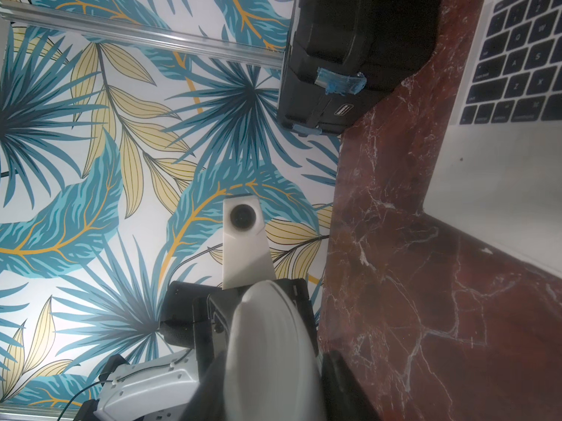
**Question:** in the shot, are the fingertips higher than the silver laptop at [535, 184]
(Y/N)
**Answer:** N.

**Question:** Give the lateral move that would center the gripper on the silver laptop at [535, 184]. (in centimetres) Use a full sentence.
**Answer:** To line the gripper up with the silver laptop at [535, 184], it needs to move 19.0 cm to the right.

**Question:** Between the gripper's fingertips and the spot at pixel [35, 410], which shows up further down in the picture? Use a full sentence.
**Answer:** In the picture, the spot at pixel [35, 410] appears further down.

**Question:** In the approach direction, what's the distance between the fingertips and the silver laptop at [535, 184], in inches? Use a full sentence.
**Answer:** The remaining forward travel before the fingers are even with the silver laptop at [535, 184] is 4.6 in.

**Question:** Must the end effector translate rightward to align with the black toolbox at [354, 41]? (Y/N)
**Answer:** Y.

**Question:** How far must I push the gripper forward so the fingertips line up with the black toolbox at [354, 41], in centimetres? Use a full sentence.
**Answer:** In the pointing direction, the distance still to close between the jaws and the black toolbox at [354, 41] is 30.8 cm.

